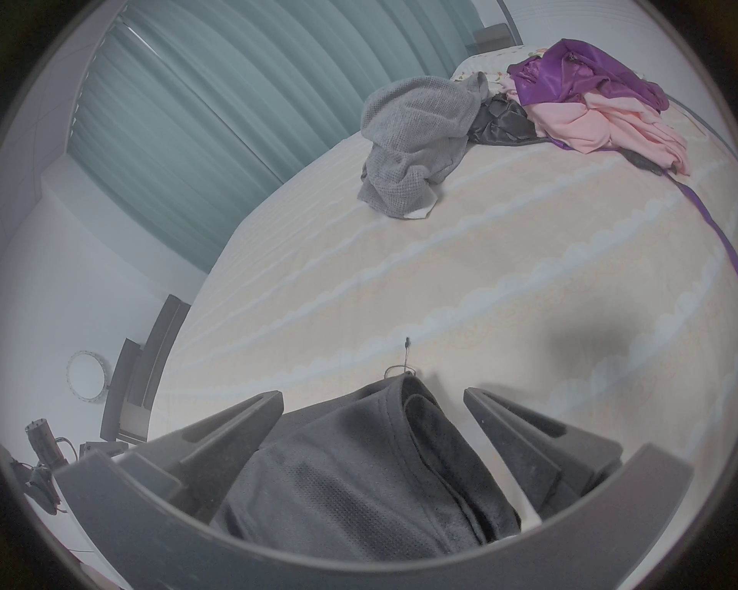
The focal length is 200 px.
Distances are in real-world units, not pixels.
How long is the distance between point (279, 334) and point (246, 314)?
0.137m

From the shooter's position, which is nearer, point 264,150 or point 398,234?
point 398,234

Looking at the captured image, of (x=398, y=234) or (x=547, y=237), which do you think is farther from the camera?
(x=398, y=234)

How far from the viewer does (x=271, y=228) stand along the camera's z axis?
1.760 ft

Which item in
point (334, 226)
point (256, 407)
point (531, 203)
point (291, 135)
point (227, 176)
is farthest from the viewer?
point (227, 176)

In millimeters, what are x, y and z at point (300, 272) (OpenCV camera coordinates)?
(-99, -34, 280)

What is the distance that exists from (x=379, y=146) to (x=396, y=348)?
0.221 m

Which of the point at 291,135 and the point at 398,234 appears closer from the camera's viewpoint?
the point at 398,234

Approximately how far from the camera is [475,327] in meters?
0.119

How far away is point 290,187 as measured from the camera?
799 millimetres

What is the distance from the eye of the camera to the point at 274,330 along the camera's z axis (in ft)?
0.791

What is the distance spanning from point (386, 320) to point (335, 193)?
0.336 m

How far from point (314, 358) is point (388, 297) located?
0.290 feet

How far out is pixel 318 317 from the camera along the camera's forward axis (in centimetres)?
20.6

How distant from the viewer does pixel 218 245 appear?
1724 mm

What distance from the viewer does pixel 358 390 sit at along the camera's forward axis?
0.444 ft

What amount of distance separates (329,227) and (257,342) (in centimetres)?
20.5

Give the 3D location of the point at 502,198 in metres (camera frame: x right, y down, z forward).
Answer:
(0.128, -0.092, 0.157)

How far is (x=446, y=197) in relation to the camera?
0.199 m

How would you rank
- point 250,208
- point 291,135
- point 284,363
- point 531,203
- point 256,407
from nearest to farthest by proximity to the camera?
1. point 256,407
2. point 531,203
3. point 284,363
4. point 291,135
5. point 250,208

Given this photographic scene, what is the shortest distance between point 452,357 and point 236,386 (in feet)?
0.884

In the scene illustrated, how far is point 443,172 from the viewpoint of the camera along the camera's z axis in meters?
0.217

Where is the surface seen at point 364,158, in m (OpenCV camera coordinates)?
(-0.010, -0.345, 0.440)
